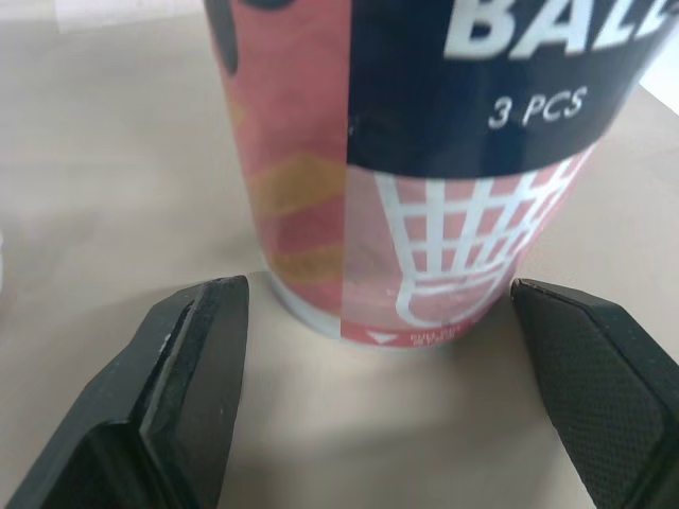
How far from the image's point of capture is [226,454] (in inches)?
2.85

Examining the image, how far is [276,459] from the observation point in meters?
0.08

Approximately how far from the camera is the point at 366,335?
8.8cm

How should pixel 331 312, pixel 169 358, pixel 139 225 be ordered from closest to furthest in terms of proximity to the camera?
pixel 169 358 < pixel 331 312 < pixel 139 225

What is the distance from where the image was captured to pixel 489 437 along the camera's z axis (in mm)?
87

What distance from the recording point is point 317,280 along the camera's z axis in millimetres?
78

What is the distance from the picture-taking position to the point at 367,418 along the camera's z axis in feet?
0.29

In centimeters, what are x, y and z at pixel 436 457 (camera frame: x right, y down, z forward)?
(1.9, 4.1, 8.5)

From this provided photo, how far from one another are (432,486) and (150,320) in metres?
0.06

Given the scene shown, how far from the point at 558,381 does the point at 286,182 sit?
0.204ft

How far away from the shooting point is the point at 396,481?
0.08 meters

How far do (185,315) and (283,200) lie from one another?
25mm

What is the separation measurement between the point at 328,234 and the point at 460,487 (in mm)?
57

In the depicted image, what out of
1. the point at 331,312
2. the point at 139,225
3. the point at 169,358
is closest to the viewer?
the point at 169,358

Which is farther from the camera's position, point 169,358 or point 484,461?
point 484,461

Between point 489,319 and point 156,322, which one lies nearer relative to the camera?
point 156,322

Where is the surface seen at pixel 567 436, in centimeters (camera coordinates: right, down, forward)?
(4.1, 3.3, 7.6)

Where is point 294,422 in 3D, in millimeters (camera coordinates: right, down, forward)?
(-10, 35, 86)

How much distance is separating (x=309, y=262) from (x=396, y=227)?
2.0cm

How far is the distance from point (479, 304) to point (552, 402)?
2.3 cm

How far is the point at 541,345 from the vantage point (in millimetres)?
84

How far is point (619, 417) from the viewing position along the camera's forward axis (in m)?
0.06
